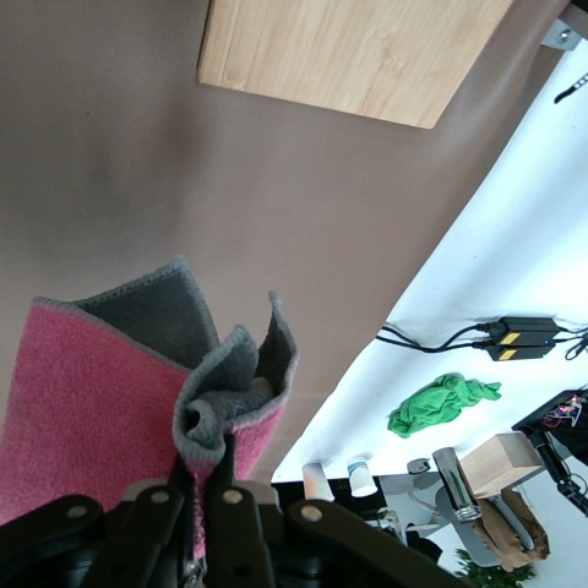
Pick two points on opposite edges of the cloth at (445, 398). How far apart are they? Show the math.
True span ≈ 21.4 cm
Endpoints: (387, 426), (479, 382)
Span in pixels = sqrt((479 - 387)^2 + (426 - 382)^2) = 102 px
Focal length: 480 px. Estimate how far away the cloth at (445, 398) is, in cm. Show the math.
Distance = focal length * true span / span in pixels = 480 * 21.4 / 102 = 100.7 cm
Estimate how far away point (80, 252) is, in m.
0.547
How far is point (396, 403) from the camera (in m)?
1.016
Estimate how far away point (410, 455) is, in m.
1.288
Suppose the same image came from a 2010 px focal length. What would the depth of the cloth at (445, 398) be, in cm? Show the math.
Distance = focal length * true span / span in pixels = 2010 * 21.4 / 102 = 421.7 cm
